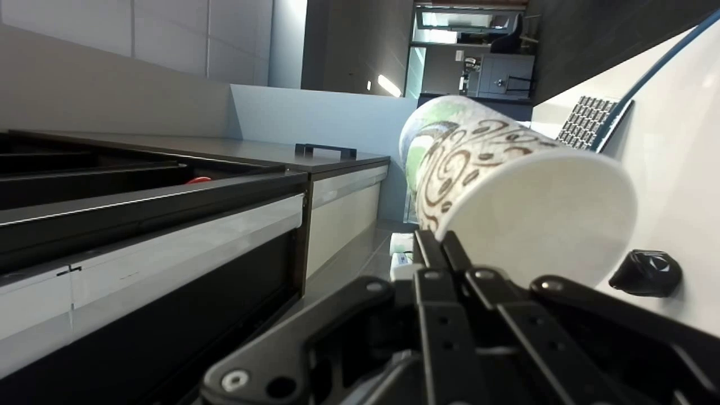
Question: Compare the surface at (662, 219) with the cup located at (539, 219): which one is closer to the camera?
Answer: cup located at (539, 219)

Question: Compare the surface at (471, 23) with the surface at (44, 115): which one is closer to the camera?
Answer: surface at (44, 115)

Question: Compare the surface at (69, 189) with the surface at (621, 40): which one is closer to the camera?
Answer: surface at (69, 189)

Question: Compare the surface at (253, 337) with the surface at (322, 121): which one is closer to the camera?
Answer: surface at (253, 337)

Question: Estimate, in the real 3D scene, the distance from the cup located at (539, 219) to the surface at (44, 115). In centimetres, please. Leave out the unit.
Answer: 178.5

